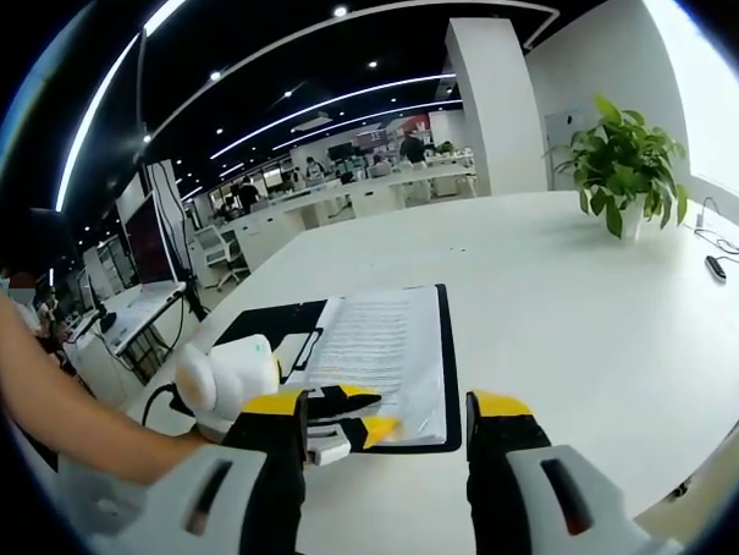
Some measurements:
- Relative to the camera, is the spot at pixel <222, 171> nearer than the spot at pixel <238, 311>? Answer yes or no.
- No.
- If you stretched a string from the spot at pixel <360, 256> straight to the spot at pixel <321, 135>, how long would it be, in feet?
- 20 ft.
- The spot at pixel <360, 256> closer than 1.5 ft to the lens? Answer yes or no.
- No.
